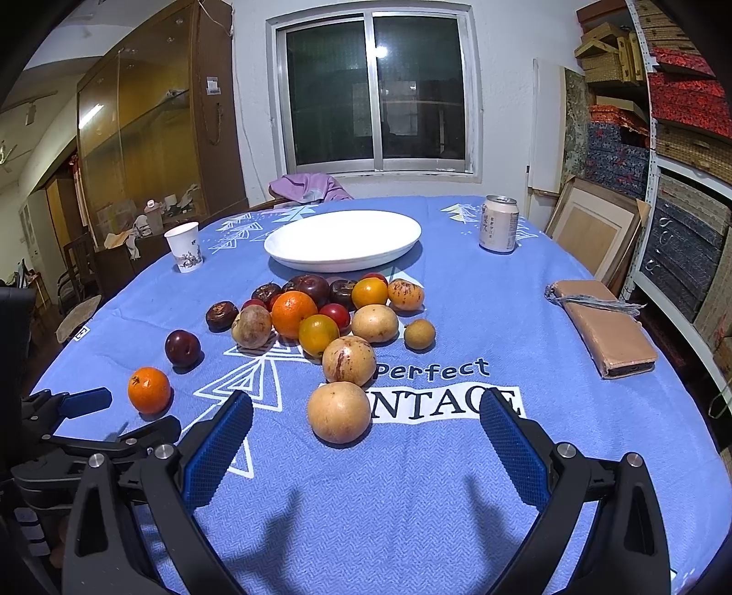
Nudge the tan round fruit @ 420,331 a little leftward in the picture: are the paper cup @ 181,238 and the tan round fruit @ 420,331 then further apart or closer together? closer together
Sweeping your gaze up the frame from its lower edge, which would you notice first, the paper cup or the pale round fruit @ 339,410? the pale round fruit
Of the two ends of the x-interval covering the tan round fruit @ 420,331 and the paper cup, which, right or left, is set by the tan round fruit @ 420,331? right
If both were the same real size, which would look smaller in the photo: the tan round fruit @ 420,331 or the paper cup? the paper cup
